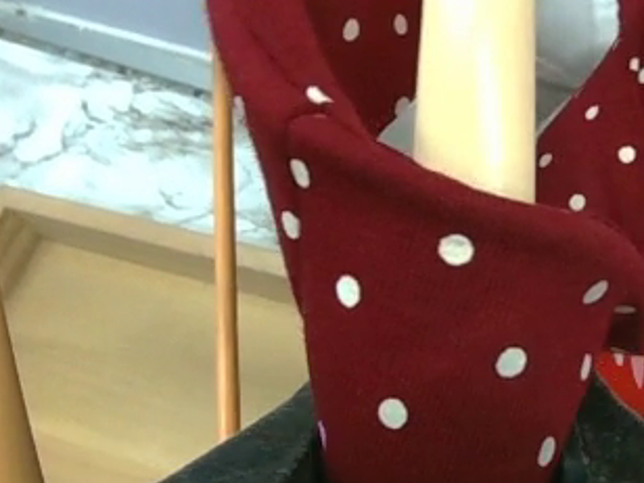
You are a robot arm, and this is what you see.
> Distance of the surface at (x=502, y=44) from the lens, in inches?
3.8 in
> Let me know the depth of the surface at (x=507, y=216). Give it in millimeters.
87 mm
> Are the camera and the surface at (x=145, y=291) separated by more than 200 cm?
nope
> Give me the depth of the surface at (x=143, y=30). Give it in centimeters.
76.8 cm
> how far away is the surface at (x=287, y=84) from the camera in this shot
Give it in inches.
3.8 in
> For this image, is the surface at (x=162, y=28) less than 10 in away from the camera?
nope
